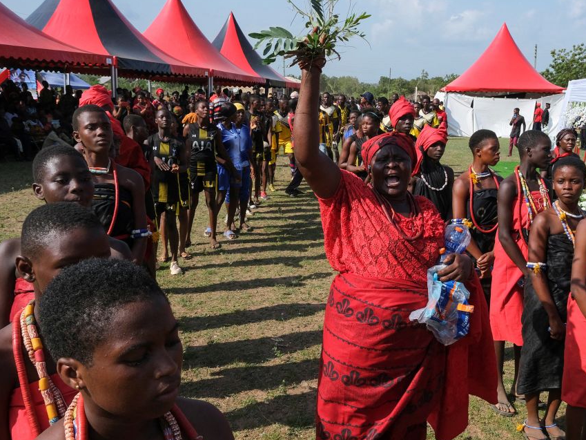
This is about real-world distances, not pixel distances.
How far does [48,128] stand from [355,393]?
1728 cm

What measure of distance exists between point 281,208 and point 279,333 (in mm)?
5994

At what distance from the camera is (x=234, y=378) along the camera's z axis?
466cm

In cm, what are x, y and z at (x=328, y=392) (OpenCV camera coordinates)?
(17, 80, 262)

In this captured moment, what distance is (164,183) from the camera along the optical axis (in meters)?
7.03

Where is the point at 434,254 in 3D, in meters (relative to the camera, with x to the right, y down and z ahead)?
(0.66, 0.16, 2.60)

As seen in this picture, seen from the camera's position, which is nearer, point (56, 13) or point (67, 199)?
point (67, 199)

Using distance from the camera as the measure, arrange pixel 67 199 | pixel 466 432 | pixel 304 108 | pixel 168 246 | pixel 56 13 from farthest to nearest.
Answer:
1. pixel 56 13
2. pixel 168 246
3. pixel 466 432
4. pixel 67 199
5. pixel 304 108

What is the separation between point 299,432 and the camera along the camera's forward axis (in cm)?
388

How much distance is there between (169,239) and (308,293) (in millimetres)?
1974

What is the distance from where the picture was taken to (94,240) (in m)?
2.01

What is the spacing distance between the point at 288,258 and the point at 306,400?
3898 mm

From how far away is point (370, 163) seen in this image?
2.75 m

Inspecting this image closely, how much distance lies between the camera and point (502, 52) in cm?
2524

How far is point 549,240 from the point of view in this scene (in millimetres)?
3447

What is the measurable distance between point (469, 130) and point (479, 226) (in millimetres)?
27114

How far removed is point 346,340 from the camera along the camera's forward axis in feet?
8.36

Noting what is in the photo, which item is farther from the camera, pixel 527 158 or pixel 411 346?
pixel 527 158

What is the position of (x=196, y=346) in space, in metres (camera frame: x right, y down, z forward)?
(-0.87, 1.14, 5.27)

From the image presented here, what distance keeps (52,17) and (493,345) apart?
57.7 feet

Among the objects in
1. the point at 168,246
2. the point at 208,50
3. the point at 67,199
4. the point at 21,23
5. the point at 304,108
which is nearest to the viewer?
the point at 304,108

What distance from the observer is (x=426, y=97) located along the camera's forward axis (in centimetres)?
1299

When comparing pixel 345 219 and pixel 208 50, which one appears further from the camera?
pixel 208 50
